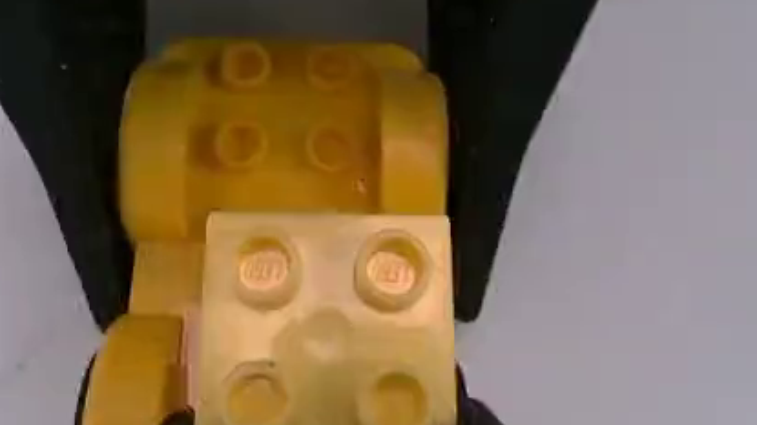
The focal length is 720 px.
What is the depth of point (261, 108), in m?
0.122
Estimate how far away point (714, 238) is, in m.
0.151
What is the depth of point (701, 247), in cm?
15.0
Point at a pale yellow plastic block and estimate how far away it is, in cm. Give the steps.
Position in the image: (321, 396)
Edge pixels: (194, 401), (455, 401)
Size in pixels = 455 - 194 = 261 px
Real size ≈ 3.2 cm
Depth = focal length · real size / size in pixels = 720 · 3.2 / 261 = 8.8 cm
